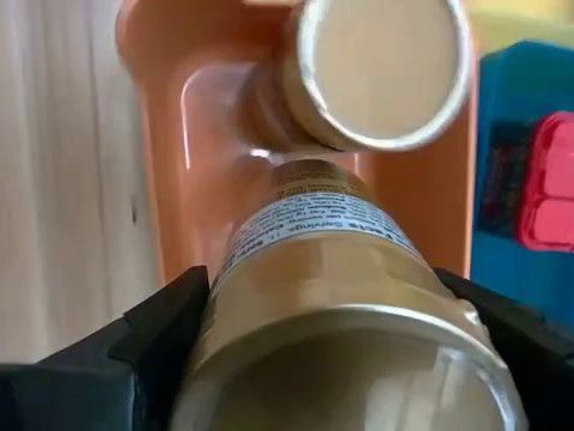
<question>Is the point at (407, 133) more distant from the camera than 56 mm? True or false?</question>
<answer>True</answer>
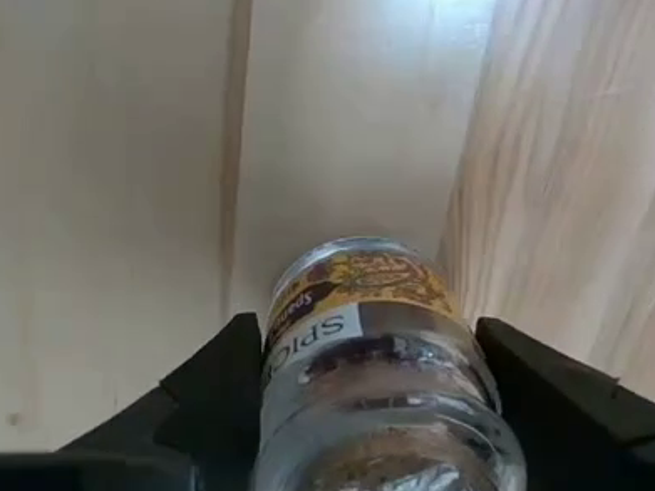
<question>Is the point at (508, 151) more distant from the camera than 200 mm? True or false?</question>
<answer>False</answer>
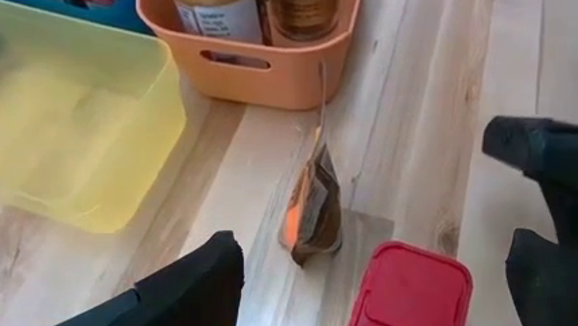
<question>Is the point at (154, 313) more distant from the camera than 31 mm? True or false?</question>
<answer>True</answer>
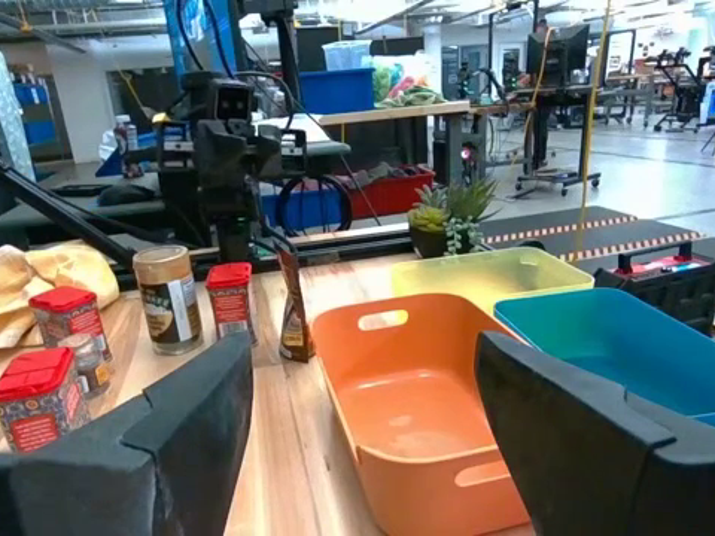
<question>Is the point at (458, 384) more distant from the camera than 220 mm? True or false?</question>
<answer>True</answer>
